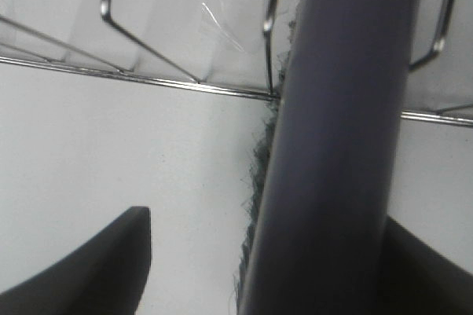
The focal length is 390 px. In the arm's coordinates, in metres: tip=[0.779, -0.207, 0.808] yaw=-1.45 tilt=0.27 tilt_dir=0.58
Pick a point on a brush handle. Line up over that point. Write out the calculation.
Brush handle: pixel (338, 145)
Where the gripper would land: (266, 175)
Error right in the picture ~ 0.023 m
Error up in the picture ~ 0.030 m
Picture right, in the arm's axes = (cos(yaw), sin(yaw)) = (cos(-1.45), sin(-1.45)) = (0.121, -0.993)
Picture up, in the arm's axes = (-sin(yaw), cos(yaw)) = (0.993, 0.121)
Move = error right * picture right + error up * picture up = 0.023 * (0.121, -0.993) + 0.030 * (0.993, 0.121) = (0.033, -0.019) m
Goal = tip + move = (0.779, -0.207) + (0.033, -0.019) = (0.812, -0.226) m
Distance to move = sqrt(0.033**2 + (-0.019)**2) = 0.038 m
Lined up before moving (within 0.02 m)? 0.038 >= 0.02, so no
